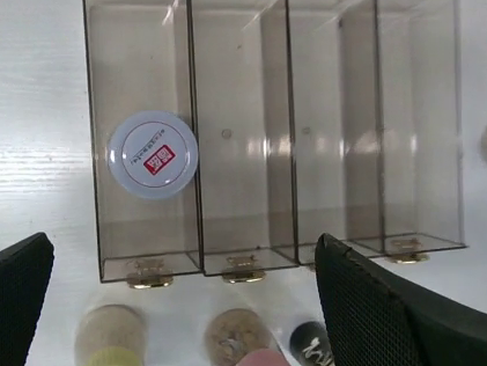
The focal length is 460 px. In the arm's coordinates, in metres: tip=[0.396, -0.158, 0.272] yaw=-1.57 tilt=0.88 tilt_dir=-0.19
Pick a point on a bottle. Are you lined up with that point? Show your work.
Bottle: at (110, 339)
Going straight down, the gripper lands at: (130, 200)
Error right in the image ~ -0.019 m
Error up in the image ~ -0.105 m
Image right, in the arm's axes = (cos(yaw), sin(yaw)) = (cos(-1.57), sin(-1.57)) = (0.001, -1.000)
Image up, in the arm's axes = (-sin(yaw), cos(yaw)) = (1.000, 0.001)
Move = error right * image right + error up * image up = -0.019 * (0.001, -1.000) + (-0.105) * (1.000, 0.001) = (-0.105, 0.019) m
New position = tip + move = (0.396, -0.158) + (-0.105, 0.019) = (0.291, -0.139) m
Distance to move = sqrt((-0.105)**2 + 0.019**2) = 0.107 m
Lined up (within 0.02 m)? 0.107 >= 0.02, so no
